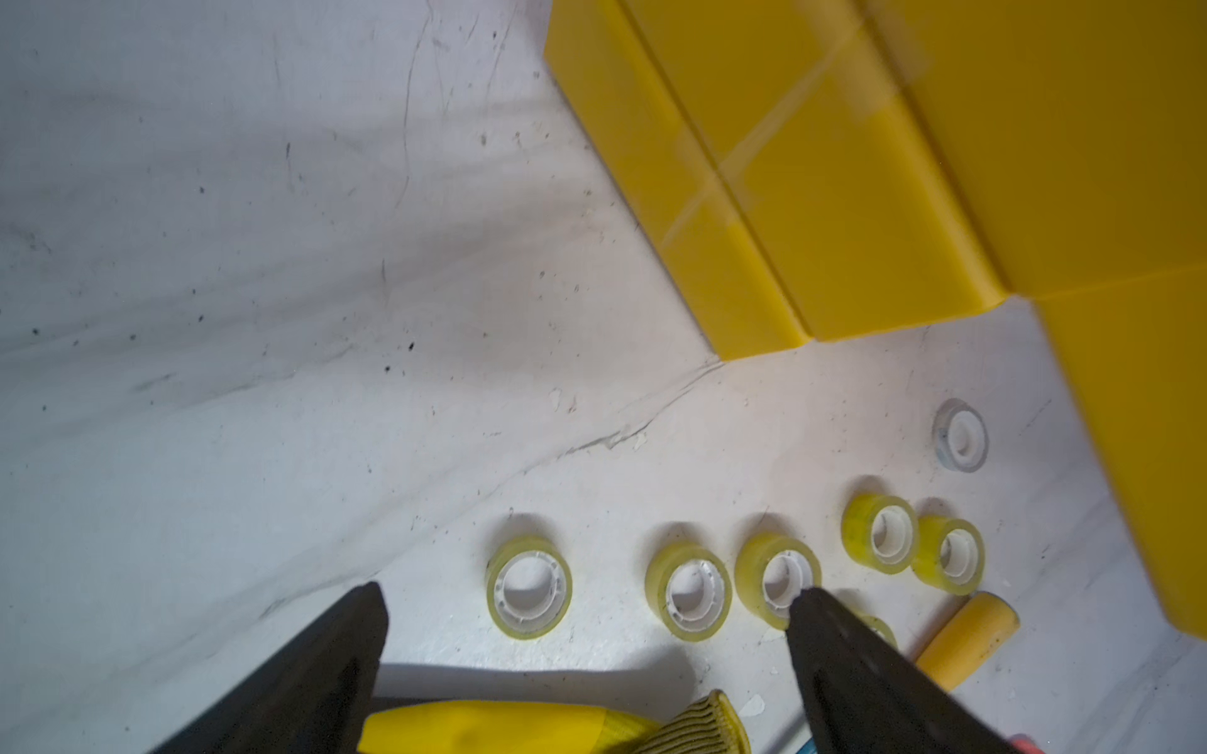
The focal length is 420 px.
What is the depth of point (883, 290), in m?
0.15
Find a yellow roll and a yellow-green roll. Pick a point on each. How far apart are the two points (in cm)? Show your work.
Yellow roll: pixel (769, 551), depth: about 24.8 cm
Yellow-green roll: pixel (949, 561), depth: about 30.3 cm
Gap in the image plane: about 15.5 cm
Depth gap = 30.3 - 24.8 = 5.5 cm
Straight-line distance = sqrt(gap in the image plane^2 + depth gap^2) = sqrt(15.5^2 + 5.5^2) = 16.4 cm
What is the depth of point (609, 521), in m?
0.24
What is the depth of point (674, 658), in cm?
24.3
